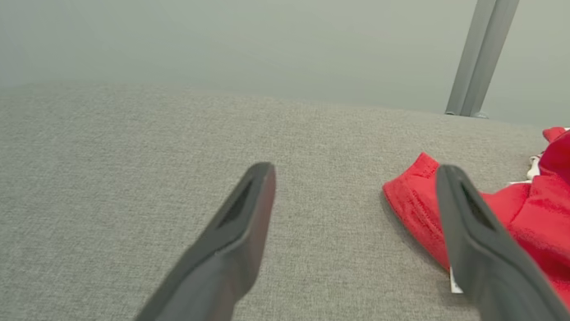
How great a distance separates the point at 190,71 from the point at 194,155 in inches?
18.44

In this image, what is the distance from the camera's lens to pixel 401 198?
0.871 feet

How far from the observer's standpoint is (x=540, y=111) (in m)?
0.734

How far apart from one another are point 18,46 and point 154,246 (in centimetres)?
70.6

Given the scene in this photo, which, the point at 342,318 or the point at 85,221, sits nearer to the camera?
the point at 342,318

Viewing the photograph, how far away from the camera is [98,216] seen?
0.276 m

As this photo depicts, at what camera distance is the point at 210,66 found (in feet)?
2.474

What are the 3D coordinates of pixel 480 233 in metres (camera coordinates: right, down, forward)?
(0.040, 0.015, 0.077)

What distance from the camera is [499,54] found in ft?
2.255

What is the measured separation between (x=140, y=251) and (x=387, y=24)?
58.0 cm

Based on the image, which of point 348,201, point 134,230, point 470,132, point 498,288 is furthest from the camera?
point 470,132

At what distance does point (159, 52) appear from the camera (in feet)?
2.457

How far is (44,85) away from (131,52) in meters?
0.310

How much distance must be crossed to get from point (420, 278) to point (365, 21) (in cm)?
54.6

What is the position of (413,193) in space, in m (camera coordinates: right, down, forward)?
(0.086, 0.022, 0.260)

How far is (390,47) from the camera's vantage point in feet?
2.291

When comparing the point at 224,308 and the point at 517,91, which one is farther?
the point at 517,91

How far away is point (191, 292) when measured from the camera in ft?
0.236

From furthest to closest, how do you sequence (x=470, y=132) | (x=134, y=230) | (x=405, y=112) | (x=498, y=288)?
1. (x=405, y=112)
2. (x=470, y=132)
3. (x=134, y=230)
4. (x=498, y=288)

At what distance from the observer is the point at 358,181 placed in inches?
12.44

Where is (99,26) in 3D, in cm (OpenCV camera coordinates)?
(-32.1, -23.5, 73.7)

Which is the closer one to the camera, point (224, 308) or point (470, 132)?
point (224, 308)

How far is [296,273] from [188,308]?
17.6 centimetres
